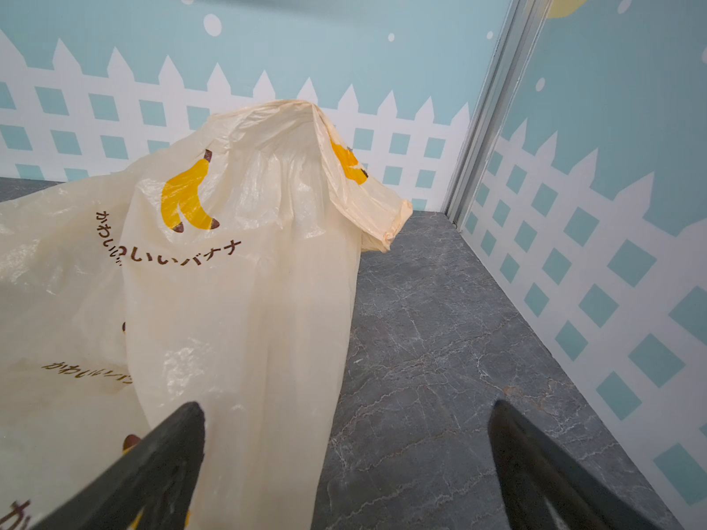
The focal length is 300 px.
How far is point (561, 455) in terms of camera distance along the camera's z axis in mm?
72

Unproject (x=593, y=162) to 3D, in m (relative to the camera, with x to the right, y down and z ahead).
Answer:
(0.245, -0.098, 0.307)

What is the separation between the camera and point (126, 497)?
0.211 feet

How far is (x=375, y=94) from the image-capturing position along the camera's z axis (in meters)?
0.438

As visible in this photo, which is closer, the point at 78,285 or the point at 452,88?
the point at 78,285

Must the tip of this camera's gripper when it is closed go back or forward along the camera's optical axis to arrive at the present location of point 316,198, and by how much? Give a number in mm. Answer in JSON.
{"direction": "forward", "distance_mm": 105}

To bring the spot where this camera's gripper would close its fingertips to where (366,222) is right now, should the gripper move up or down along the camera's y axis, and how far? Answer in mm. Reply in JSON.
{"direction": "up", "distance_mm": 73}

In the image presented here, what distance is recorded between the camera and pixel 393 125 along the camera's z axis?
0.466 metres

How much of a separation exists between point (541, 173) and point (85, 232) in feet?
1.598

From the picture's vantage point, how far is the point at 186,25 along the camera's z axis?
35.9 cm

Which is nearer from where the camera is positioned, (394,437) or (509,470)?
(509,470)

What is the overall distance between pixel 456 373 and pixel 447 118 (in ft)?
1.238

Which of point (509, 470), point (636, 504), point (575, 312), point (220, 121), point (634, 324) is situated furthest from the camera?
point (575, 312)

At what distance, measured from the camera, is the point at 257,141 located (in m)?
0.190

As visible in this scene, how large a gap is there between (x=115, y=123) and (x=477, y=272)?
1.750 feet

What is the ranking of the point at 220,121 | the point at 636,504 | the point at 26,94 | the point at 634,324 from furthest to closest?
1. the point at 26,94
2. the point at 634,324
3. the point at 636,504
4. the point at 220,121

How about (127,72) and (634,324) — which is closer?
(634,324)

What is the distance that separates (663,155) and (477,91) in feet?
0.908

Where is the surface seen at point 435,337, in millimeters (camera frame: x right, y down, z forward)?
(79, 65, 292)

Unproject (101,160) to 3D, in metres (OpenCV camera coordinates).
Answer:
(-0.373, -0.146, 0.424)

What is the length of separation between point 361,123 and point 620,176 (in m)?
0.322

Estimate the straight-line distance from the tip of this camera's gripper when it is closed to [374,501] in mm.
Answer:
122

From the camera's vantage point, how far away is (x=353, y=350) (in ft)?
0.871

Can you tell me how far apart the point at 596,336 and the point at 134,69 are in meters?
0.617

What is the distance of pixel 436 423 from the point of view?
22.7 centimetres

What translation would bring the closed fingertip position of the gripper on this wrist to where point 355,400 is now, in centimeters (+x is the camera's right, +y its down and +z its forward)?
(0.4, 4.9, 13.3)

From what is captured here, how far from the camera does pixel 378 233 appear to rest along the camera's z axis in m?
0.184
